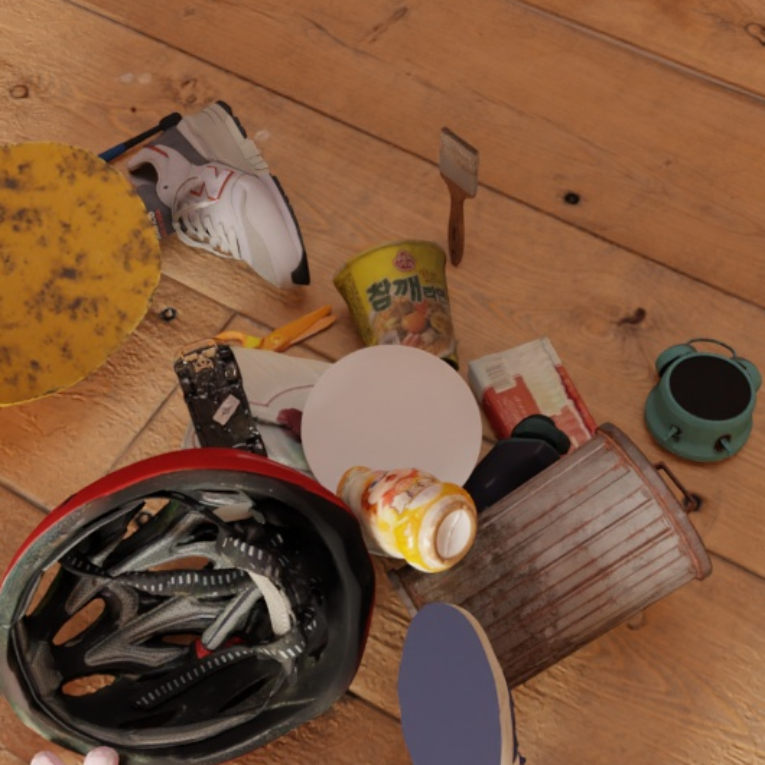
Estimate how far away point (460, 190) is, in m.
1.149
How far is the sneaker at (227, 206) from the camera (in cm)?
119.7
